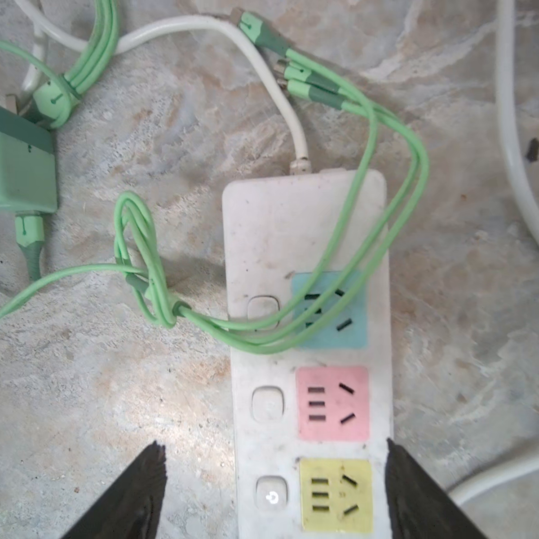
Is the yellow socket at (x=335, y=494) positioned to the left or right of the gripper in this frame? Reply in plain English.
The side of the gripper that the yellow socket at (x=335, y=494) is on is the right.
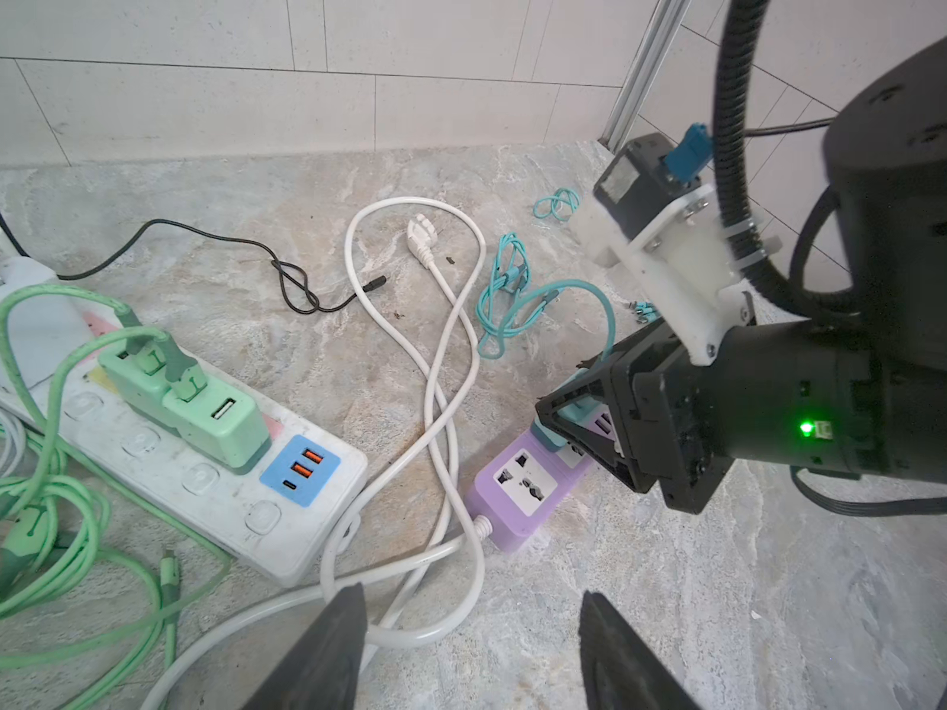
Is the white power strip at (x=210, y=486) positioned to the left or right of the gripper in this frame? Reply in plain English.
The side of the gripper that the white power strip at (x=210, y=486) is on is the left.
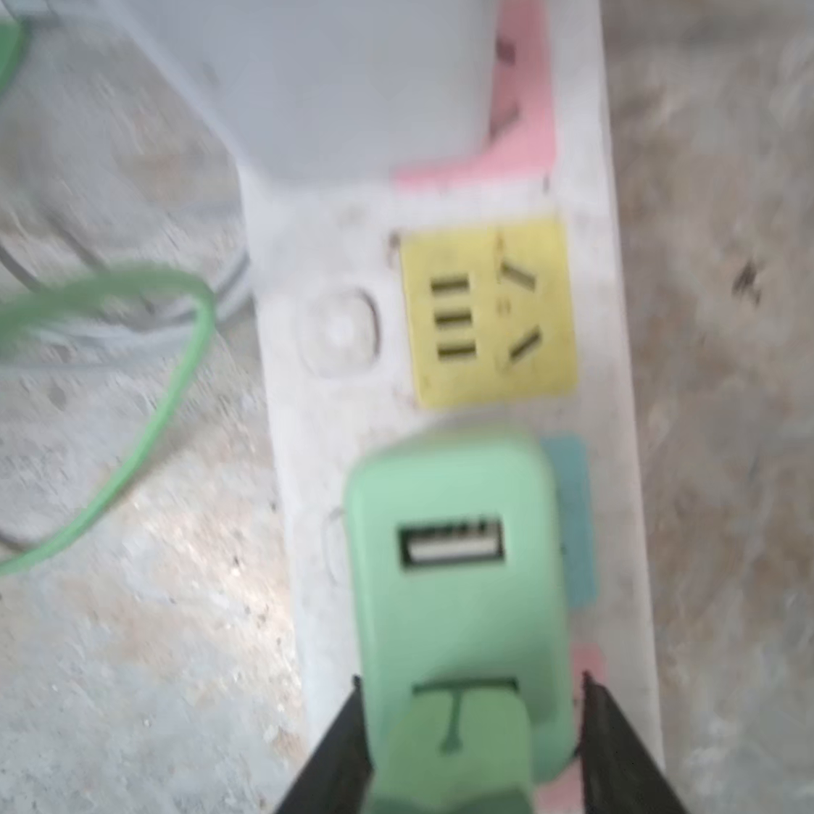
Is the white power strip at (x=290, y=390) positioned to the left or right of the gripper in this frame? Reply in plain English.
The side of the gripper that the white power strip at (x=290, y=390) is on is the left.
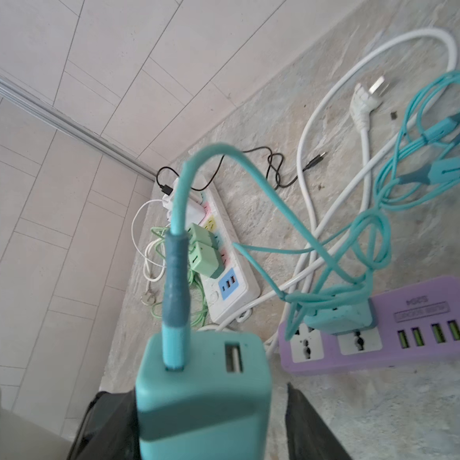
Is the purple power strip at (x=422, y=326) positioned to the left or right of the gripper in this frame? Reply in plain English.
The side of the gripper that the purple power strip at (x=422, y=326) is on is the right.
